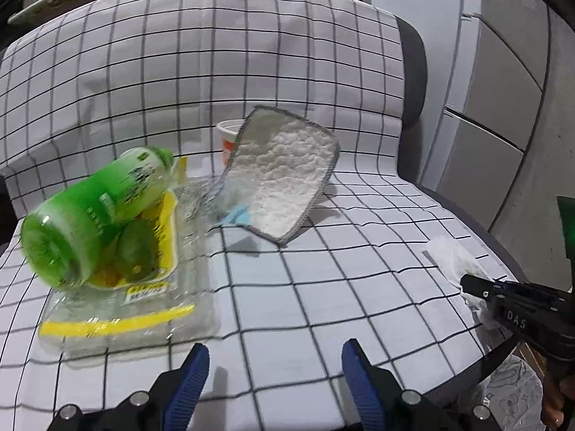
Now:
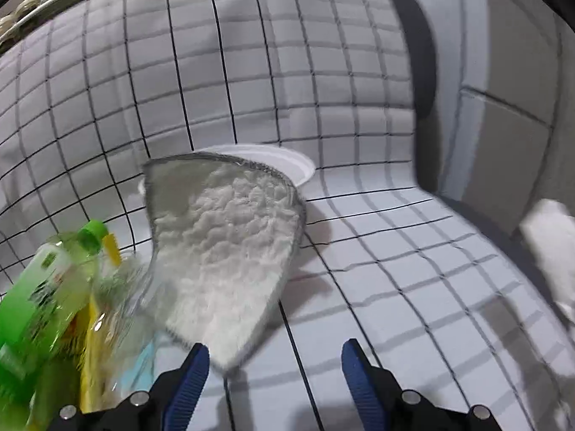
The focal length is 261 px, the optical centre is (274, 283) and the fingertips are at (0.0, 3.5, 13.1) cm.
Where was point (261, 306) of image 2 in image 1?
[302, 208]
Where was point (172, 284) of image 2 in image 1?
[238, 192]
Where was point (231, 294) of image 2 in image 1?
[281, 200]
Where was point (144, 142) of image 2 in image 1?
[210, 104]
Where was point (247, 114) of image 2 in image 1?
[287, 102]
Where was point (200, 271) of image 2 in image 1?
[260, 185]
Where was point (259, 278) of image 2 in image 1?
[301, 192]
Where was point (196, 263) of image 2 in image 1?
[259, 179]
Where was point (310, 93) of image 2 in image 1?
[332, 96]
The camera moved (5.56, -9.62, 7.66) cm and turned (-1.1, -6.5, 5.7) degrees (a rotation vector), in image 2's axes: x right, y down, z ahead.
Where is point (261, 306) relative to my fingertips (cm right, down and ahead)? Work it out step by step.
Same point in image 1: (302, 208)
Lens distortion: small
Corrected for the turn = (302, 208) rotated by (1.1, 6.5, -5.7) degrees = (325, 197)
Shift in y = 197 - 306 = -109 px
Pixels from centre = 197 - 283 = -86 px
Depth = (focal length * move down - pixels from centre * move ahead) / shift = (261 * (-9.62) - (-86) * 7.66) / (-109) = (-2510.82 - (-658.76)) / (-109) = -1852.06 / (-109) = 17.0 cm
Right of the camera = (x - centre x) * depth / focal length = (261 - 274) * 17.0 / 261 = -0.8 cm
Down from the camera = (y - centre y) * depth / focal length = (306 - 283) * 17.0 / 261 = 1.5 cm
From the fingertips = (right, down, depth) - fingertips = (-0.8, 1.5, 17.0) - (0.0, 3.5, 13.1) = (-0.8, -2.0, 3.9) cm
Would the fingertips close on that exact spot? no
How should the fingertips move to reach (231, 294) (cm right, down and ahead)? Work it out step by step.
Same point in image 1: (281, 200)
Lens distortion: small
Corrected for the turn = (281, 200) rotated by (1.1, 6.5, -5.7) degrees = (302, 192)
Shift in y = 192 - 294 = -102 px
Pixels from centre = 192 - 283 = -91 px
Depth = (focal length * move down - pixels from centre * move ahead) / shift = (261 * (-9.62) - (-91) * 7.66) / (-102) = (-2510.82 - (-697.06)) / (-102) = -1813.76 / (-102) = 17.8 cm
Right of the camera = (x - centre x) * depth / focal length = (231 - 274) * 17.8 / 261 = -2.9 cm
Down from the camera = (y - centre y) * depth / focal length = (294 - 283) * 17.8 / 261 = 0.8 cm
From the fingertips = (right, down, depth) - fingertips = (-2.9, 0.8, 17.8) - (0.0, 3.5, 13.1) = (-2.9, -2.7, 4.7) cm
Would the fingertips close on that exact spot? no
